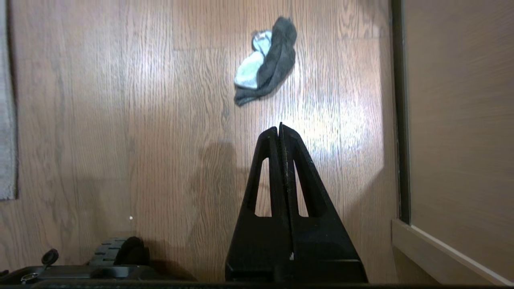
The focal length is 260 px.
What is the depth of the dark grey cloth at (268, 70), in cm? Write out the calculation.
Actual size ≈ 19.8 cm
Edges: (250, 101), (294, 27)
Size in pixels = √((294 - 250)² + (101 - 27)²) = 86 px
Distance = focal length × actual size / size in pixels = 260 × 19.8 / 86 = 59.9 cm
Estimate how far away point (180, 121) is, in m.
0.611
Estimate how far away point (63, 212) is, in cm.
62.4
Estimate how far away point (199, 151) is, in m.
0.609
